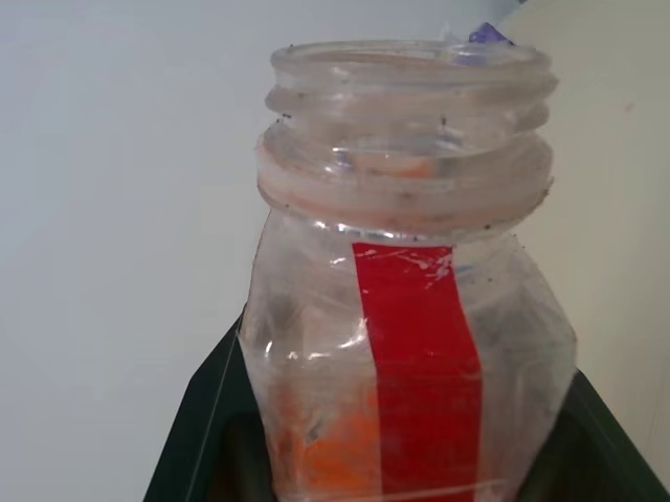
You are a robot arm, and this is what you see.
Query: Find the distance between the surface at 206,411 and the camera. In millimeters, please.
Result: about 62 mm
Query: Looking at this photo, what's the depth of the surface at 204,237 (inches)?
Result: about 20.7 in
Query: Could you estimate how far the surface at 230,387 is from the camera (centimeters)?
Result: about 6.6 cm
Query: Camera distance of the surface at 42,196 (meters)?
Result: about 0.464 m
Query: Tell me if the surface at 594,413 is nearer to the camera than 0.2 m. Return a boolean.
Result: true
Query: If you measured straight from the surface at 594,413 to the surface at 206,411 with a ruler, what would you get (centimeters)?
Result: about 6.4 cm
